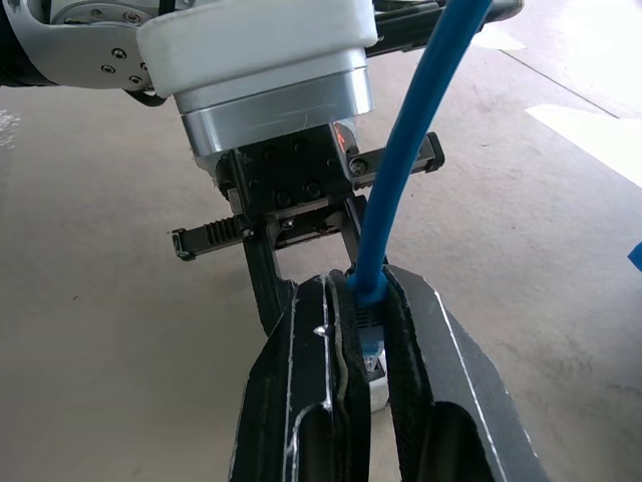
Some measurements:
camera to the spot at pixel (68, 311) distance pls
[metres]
0.174 metres
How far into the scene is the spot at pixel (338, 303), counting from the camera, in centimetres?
7.6 centimetres
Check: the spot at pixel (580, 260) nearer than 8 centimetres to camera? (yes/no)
no
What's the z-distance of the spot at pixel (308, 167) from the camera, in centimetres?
13.6 centimetres
